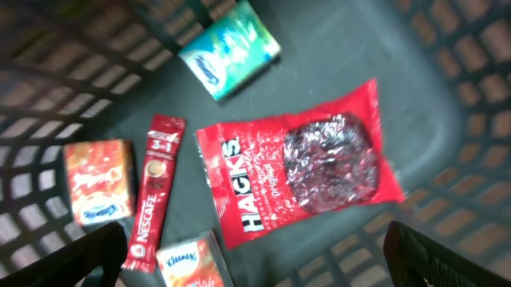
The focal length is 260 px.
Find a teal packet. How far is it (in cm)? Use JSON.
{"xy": [236, 47], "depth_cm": 22.1}
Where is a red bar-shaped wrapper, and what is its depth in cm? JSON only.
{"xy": [168, 126], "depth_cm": 25.1}
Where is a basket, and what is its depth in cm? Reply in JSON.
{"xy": [93, 75], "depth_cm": 19.4}
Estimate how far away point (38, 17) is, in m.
0.131
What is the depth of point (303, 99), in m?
0.248
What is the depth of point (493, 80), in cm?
18.4
